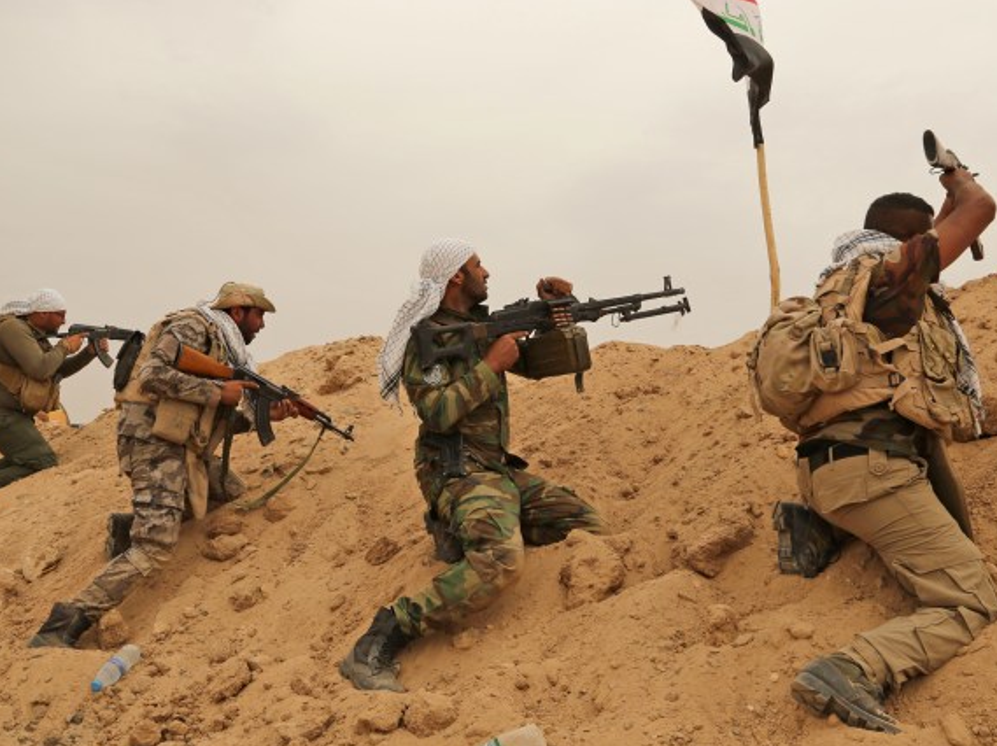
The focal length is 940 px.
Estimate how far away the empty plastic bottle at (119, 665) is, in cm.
440.2
